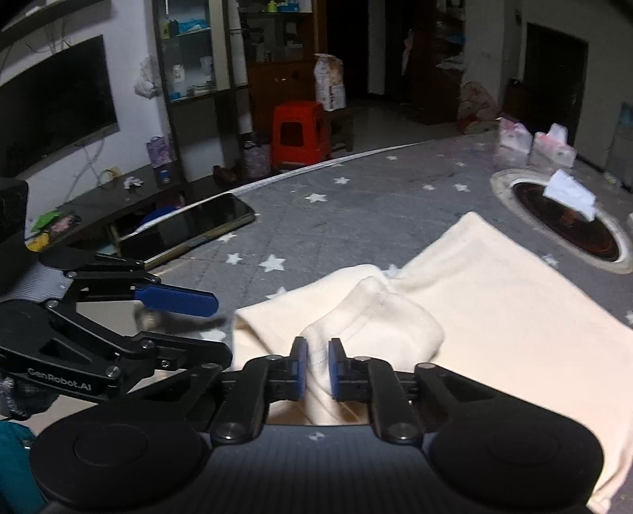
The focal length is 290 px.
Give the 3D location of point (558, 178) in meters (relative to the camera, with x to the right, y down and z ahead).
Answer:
(0.523, -0.205, 0.447)

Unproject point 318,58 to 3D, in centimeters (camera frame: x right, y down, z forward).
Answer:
(1.9, -163.0, 179.5)

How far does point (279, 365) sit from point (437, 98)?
4.133m

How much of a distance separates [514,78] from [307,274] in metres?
4.854

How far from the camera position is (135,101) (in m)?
1.314

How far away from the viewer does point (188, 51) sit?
1.124 meters

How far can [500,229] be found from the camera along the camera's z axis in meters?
0.312

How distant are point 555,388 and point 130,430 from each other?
248mm

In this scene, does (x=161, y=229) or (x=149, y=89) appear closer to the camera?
(x=161, y=229)

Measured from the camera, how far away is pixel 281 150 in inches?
75.50

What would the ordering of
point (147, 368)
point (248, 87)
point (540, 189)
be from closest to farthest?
point (147, 368) → point (540, 189) → point (248, 87)

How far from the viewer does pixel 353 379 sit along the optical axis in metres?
0.097

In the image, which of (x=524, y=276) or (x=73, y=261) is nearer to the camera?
(x=73, y=261)

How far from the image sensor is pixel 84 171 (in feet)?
4.347

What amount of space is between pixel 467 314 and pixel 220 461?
21.8 centimetres

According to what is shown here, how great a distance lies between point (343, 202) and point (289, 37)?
7.671 ft

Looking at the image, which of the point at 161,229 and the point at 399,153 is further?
the point at 399,153

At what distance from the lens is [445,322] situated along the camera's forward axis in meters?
0.208

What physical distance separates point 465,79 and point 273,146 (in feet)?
10.541

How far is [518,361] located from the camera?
17.6 centimetres

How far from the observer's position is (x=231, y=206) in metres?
0.340

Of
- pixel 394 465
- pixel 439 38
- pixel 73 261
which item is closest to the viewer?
pixel 394 465

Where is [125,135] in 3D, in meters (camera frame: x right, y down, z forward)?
(-1.183, -0.862, 1.395)
